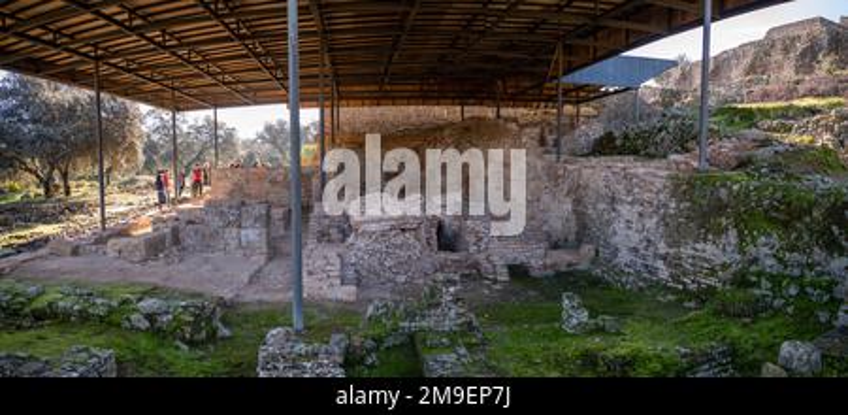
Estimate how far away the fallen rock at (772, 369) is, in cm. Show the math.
Edge pixels: (759, 373), (788, 374)
Real size ~ 29.9 cm
Size in the image = sqrt((788 - 759)**2 + (374 - 373)**2) = 29 px
Focal length ~ 520 px
Depth = focal length * real size / size in the image = 520 * 29.9 / 29 = 536.1 cm
